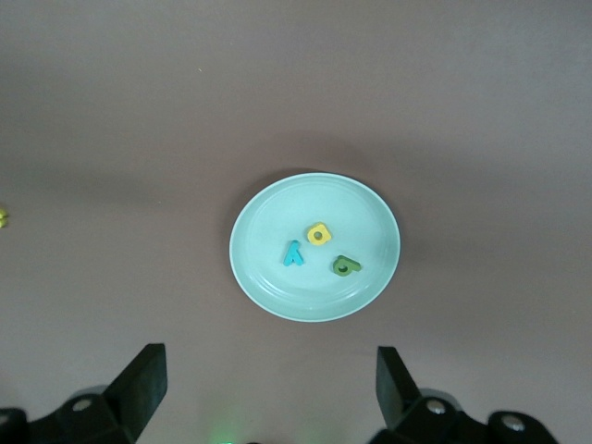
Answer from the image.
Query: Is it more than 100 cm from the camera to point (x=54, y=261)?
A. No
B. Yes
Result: A. No
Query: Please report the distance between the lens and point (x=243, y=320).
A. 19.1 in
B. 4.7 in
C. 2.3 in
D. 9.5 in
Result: A. 19.1 in
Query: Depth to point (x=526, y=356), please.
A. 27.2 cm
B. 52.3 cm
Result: B. 52.3 cm
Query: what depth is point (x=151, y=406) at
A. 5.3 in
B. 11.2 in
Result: A. 5.3 in
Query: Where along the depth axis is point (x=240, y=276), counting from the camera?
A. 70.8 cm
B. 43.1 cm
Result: B. 43.1 cm
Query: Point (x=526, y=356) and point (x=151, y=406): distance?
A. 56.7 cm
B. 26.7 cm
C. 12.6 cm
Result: A. 56.7 cm
